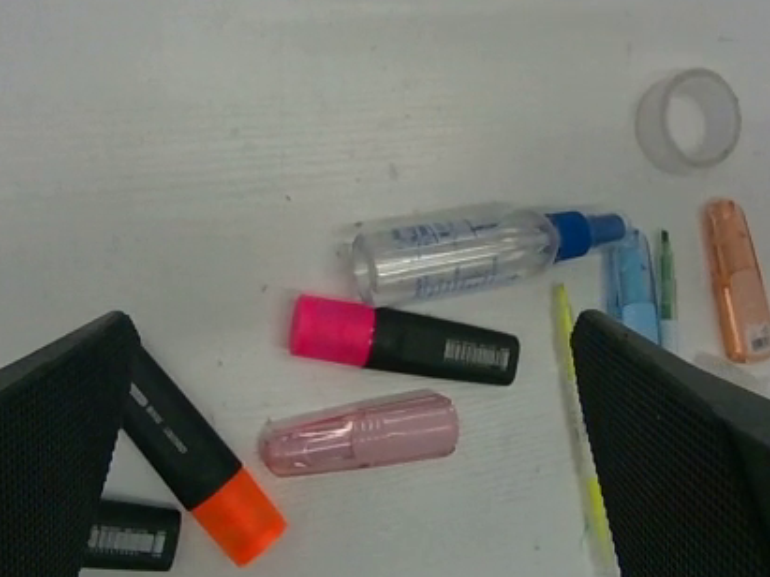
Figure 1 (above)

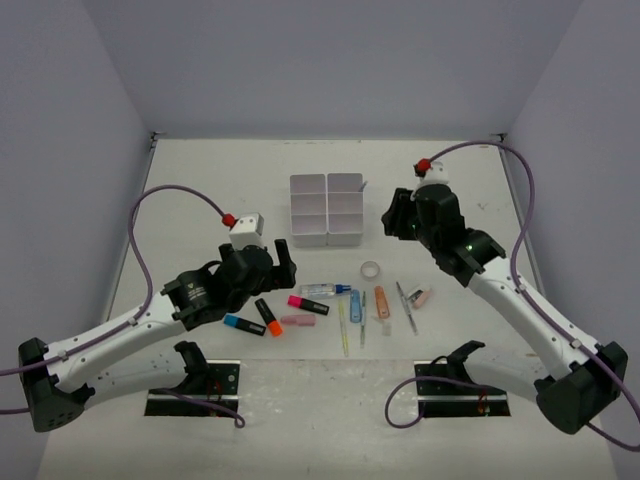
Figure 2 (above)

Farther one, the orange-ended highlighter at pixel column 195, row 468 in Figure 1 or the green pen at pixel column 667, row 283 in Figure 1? The green pen.
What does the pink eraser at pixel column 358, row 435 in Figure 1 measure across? 2.7 cm.
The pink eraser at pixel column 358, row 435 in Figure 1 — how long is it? 8.6 cm.
